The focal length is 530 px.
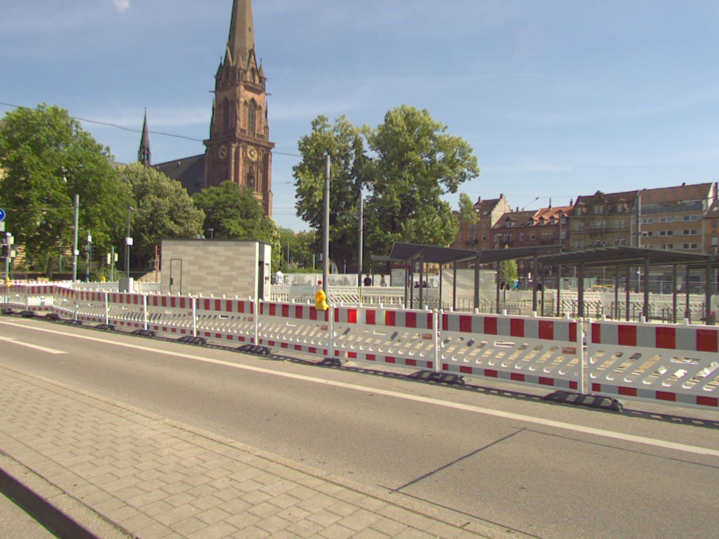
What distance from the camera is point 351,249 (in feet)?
199

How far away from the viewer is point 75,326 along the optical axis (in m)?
15.9

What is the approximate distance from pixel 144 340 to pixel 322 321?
212 inches

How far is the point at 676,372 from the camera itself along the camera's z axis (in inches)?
360

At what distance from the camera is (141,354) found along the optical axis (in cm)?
1005

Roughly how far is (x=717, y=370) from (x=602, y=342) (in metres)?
4.19

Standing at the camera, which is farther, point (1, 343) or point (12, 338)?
point (12, 338)

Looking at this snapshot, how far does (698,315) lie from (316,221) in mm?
41519

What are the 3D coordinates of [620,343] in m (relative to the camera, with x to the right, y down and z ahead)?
(3.25, 0.90, 6.95)

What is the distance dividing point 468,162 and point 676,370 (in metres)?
49.7

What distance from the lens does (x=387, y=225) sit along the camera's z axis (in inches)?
2310

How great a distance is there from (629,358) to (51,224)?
61.4m

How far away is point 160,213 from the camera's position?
66.3 metres

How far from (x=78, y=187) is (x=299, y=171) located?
82.4 feet

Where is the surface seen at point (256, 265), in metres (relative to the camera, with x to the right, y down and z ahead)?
(-3.86, -0.14, 19.63)

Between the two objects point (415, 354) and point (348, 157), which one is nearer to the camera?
point (415, 354)

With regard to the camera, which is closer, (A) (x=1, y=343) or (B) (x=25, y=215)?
(A) (x=1, y=343)

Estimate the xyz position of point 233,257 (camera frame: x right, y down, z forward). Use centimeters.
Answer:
(-471, -44, 1956)

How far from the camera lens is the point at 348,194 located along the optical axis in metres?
58.2

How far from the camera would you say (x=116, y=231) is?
60.9m

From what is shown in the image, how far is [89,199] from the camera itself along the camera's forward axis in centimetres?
6285

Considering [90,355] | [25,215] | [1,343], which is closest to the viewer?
[90,355]

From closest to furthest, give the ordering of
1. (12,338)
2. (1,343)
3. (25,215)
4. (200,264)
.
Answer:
(1,343) < (12,338) < (200,264) < (25,215)
